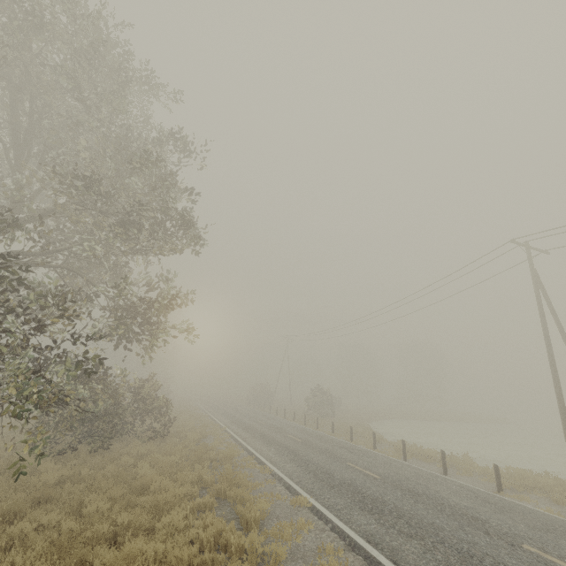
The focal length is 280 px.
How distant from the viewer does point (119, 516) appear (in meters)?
6.97

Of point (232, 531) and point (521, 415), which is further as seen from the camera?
point (521, 415)

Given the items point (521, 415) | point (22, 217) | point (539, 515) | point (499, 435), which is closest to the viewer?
point (539, 515)

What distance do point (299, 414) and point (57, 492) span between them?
29.0m

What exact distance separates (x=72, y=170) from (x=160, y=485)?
13.2 meters

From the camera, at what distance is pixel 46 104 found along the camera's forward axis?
37.0 ft

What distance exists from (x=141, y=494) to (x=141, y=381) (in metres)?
9.98

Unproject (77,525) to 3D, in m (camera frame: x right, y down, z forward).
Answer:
(-4.72, 5.57, 6.49)

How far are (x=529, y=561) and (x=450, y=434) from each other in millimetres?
29246

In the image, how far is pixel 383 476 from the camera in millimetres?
11617

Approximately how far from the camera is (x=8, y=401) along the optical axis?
6484 mm

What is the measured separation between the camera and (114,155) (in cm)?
1202

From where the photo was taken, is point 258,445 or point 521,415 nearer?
point 258,445

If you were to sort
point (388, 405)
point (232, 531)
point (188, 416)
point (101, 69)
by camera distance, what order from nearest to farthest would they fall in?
point (232, 531) → point (101, 69) → point (188, 416) → point (388, 405)

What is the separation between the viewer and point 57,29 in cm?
1039

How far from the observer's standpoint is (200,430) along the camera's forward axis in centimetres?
1869

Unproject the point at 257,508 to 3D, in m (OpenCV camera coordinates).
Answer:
(-0.69, 6.19, 7.75)

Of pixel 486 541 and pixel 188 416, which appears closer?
pixel 486 541

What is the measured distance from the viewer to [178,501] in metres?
8.32

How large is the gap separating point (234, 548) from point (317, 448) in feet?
35.7

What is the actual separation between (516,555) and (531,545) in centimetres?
94
